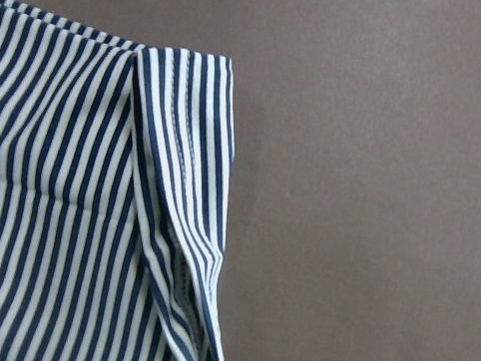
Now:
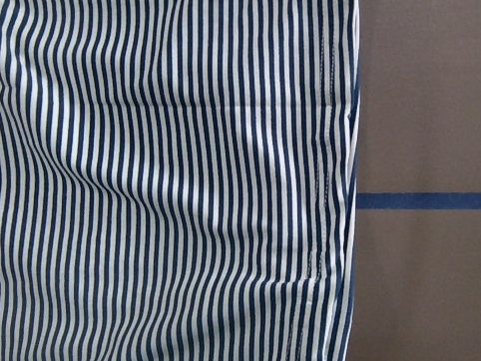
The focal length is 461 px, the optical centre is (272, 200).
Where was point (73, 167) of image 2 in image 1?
out of view
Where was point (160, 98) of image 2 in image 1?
[18, 173]
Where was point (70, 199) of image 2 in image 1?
out of view
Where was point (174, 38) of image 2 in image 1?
[71, 100]
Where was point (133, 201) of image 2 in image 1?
out of view
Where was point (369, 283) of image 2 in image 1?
out of view
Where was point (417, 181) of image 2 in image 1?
out of view
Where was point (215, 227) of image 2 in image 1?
out of view
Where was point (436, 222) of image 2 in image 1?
out of view
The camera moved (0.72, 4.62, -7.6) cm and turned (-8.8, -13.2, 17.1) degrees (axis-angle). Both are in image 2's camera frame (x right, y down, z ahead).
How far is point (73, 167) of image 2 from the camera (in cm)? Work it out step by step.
In image 1: out of view, so can't triangulate
Depth by eye ~ 29.1 cm
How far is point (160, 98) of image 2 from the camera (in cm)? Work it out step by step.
In image 1: (18, 173)
Lens distortion: small
Corrected for the turn = (18, 173) rotated by (8.8, 13.2, -17.1) degrees = (133, 163)
Disparity in y = 163 - 98 = 65 px
Pixels from centre = 163 - 200 = -37 px
Depth = (focal length * move down - pixels from centre * move ahead) / disparity = (461 * 4.62 - (-37) * (-7.6)) / 65 = (2129.82 - 281.2) / 65 = 1848.62 / 65 = 28.4 cm
